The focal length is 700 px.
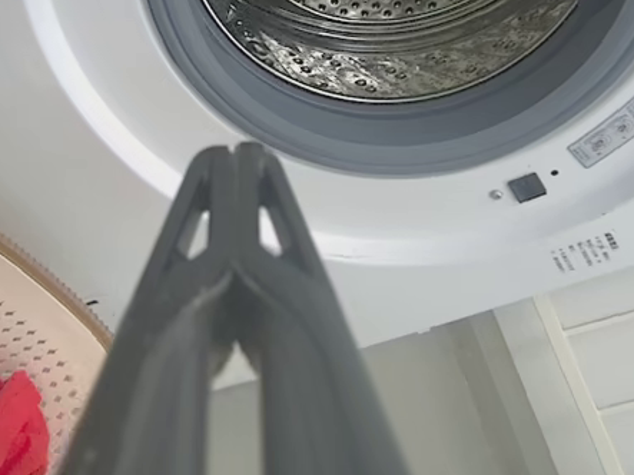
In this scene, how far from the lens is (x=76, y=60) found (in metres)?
0.492

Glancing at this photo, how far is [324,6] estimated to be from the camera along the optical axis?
0.850m

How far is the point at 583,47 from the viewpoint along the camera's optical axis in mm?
480

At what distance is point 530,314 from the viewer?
212.4 cm

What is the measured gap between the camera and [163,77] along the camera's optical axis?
500mm

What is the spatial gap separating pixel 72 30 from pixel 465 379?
1.541 m

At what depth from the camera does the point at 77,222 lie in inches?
23.03

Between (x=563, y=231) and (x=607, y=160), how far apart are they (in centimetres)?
6.3

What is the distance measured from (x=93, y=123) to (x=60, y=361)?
20.7 centimetres

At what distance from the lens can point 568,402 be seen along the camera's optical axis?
2.107 m

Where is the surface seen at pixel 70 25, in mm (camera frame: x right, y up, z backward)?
(-177, 152, -474)

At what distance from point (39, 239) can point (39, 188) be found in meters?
0.063

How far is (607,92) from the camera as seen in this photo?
49.2 cm

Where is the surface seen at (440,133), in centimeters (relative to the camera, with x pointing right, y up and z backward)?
(9.3, 8.0, -53.9)

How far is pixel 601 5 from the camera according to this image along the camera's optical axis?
0.465m

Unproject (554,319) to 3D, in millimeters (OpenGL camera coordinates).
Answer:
(660, -221, -2090)
